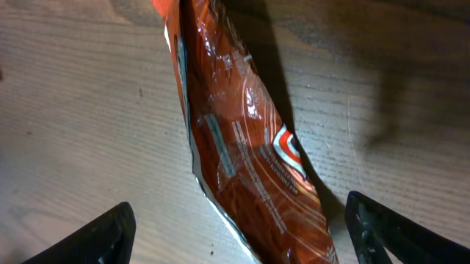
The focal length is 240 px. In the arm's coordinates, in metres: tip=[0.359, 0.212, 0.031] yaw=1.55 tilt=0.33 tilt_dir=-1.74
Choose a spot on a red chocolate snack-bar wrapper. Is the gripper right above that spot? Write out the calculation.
Red chocolate snack-bar wrapper: at (258, 188)
Going straight down, the gripper lands at: (243, 195)
Offset right in the image ~ 0.006 m
Offset up in the image ~ 0.002 m
Image right, in the arm's axes = (cos(yaw), sin(yaw)) = (cos(1.55), sin(1.55)) = (0.021, 1.000)
Image up, in the arm's axes = (-sin(yaw), cos(yaw)) = (-1.000, 0.021)
Move = offset right * image right + offset up * image up = 0.006 * (0.021, 1.000) + 0.002 * (-1.000, 0.021) = (-0.002, 0.006) m
Goal = tip + move = (0.359, 0.212) + (-0.002, 0.006) = (0.357, 0.218) m
Distance to move = sqrt((-0.002)**2 + 0.006**2) = 0.006 m
Lined up (within 0.02 m)? 0.006 < 0.02, so yes
